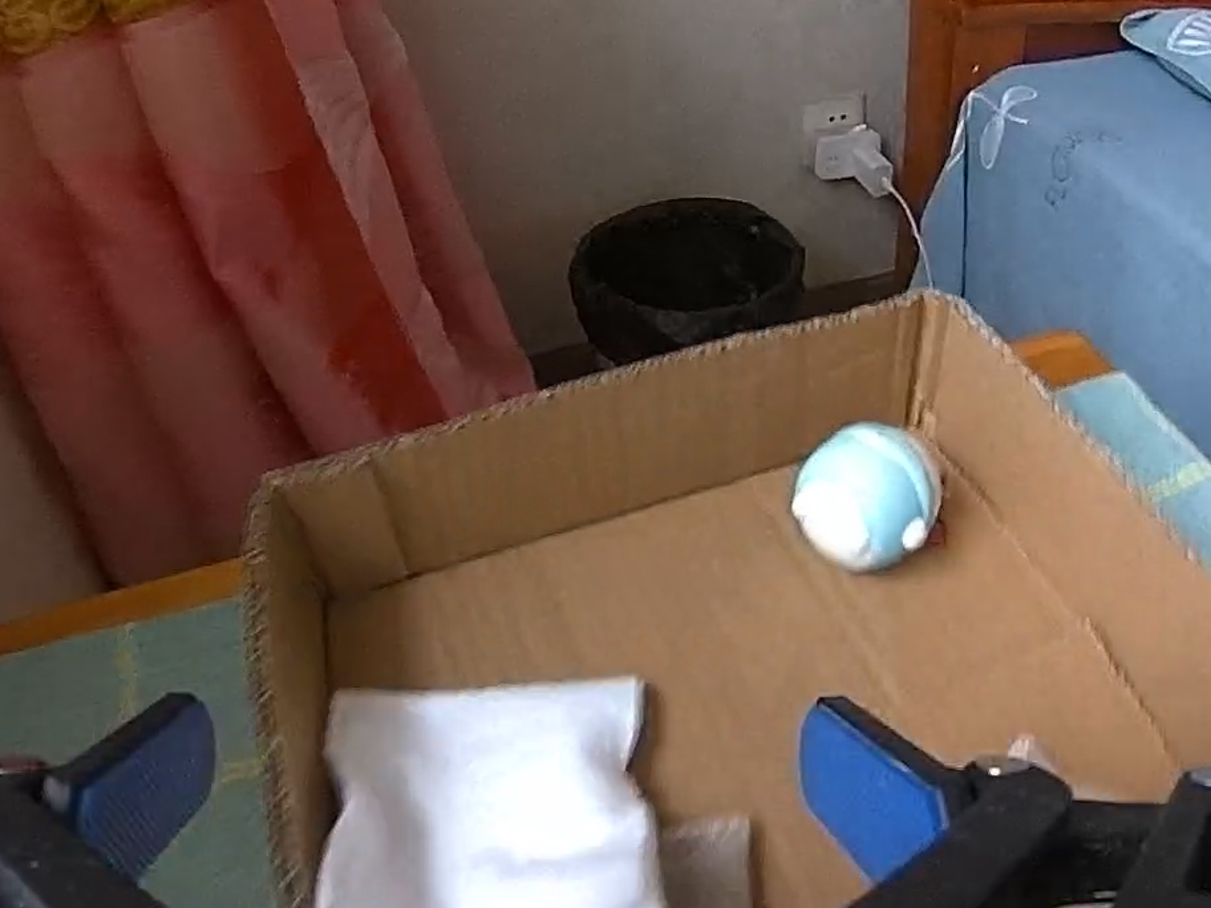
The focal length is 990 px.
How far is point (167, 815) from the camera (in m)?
0.12
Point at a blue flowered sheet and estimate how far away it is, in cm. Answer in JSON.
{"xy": [1183, 274], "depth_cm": 68.1}
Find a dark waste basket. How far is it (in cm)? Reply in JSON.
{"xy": [684, 274], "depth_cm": 114.7}
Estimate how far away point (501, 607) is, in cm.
34.3
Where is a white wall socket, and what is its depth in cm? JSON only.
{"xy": [838, 133], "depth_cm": 113.9}
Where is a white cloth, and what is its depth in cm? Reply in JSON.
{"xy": [486, 838], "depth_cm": 25.7}
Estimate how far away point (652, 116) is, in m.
1.09
